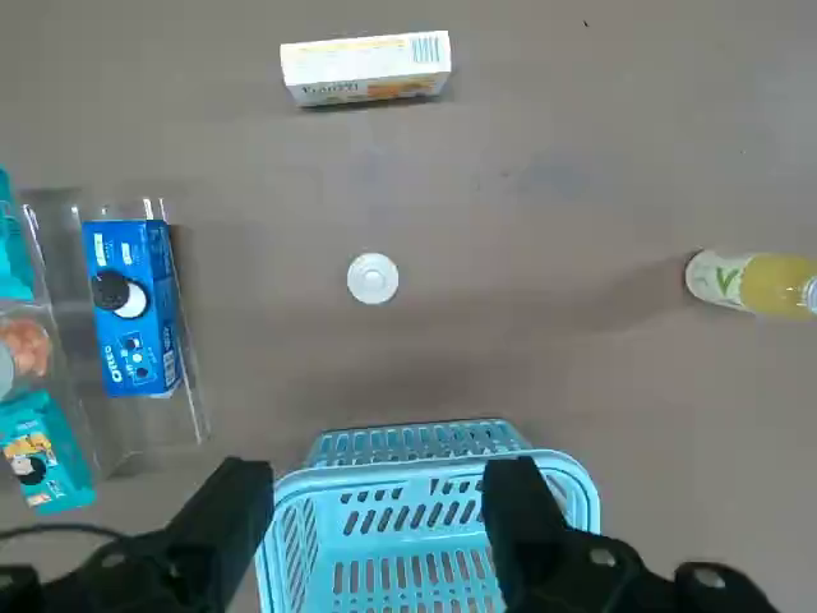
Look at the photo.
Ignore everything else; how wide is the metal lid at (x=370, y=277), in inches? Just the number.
2.4
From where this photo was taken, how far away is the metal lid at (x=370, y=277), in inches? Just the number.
22.7
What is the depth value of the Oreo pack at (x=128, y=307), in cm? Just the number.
48.3
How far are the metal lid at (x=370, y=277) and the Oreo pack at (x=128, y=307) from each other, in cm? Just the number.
25.2
